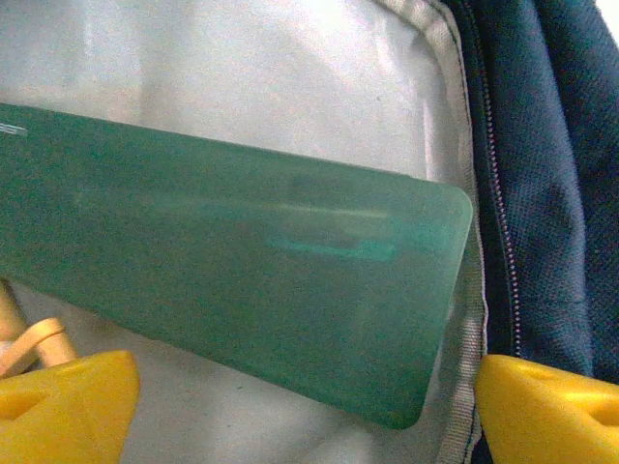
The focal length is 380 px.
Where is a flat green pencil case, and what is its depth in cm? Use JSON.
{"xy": [243, 280], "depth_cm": 11.3}
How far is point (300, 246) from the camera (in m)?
0.110
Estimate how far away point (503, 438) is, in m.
0.082
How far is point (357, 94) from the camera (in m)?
0.135
